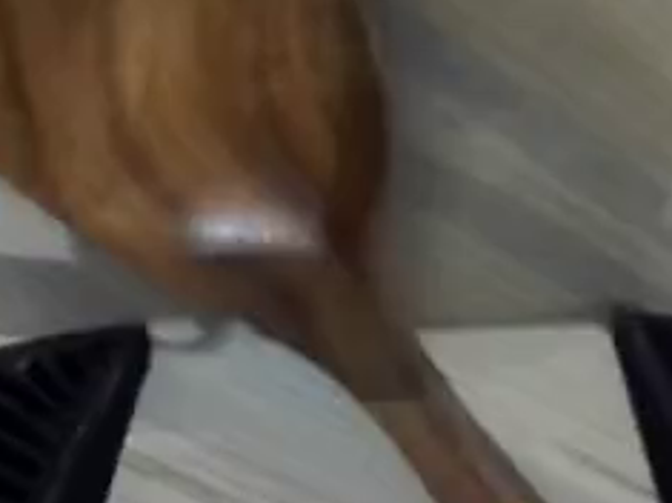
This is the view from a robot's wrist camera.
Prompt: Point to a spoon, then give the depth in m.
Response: (138, 50), 0.164 meters

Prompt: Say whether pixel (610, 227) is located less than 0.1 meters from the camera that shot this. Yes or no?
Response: no

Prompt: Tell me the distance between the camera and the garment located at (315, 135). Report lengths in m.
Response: can't see any garment

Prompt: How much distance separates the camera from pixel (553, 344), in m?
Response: 0.208

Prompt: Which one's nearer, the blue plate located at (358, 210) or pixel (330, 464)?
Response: no blue plate in this image

